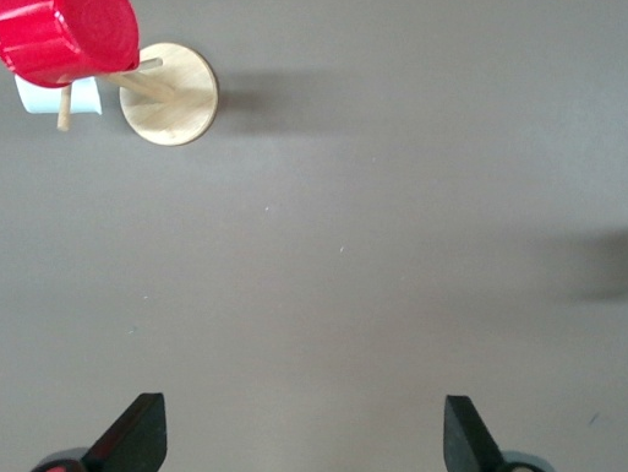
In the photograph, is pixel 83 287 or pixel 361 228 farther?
pixel 83 287

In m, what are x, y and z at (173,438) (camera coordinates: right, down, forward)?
(-0.198, 0.285, 0.669)

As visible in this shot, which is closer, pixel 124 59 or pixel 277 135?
pixel 124 59

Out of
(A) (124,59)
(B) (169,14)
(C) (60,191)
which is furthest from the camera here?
(C) (60,191)

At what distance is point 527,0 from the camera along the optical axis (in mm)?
541

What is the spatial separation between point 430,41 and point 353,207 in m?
0.22

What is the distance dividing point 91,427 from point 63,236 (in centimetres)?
27.6

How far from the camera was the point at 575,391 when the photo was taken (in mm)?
594

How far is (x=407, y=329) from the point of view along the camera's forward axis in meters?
0.61

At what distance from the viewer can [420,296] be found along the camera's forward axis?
1.974ft

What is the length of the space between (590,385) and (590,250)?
0.18 m

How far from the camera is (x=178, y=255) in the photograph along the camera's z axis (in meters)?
0.63

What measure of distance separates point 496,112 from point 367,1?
201mm

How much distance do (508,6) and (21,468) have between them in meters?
0.91

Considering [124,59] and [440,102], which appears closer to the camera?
[124,59]

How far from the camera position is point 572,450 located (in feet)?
1.98

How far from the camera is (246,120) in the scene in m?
0.60

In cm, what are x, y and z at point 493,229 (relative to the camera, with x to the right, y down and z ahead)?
(22.4, -0.7, 57.9)

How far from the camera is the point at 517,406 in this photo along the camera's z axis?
605 millimetres

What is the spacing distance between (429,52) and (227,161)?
280 millimetres

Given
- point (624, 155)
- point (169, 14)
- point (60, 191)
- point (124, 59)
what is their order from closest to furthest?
point (124, 59) → point (624, 155) → point (169, 14) → point (60, 191)

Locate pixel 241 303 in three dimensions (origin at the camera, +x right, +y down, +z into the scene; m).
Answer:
(-0.095, 0.089, 0.631)

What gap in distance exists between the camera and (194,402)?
65.8cm
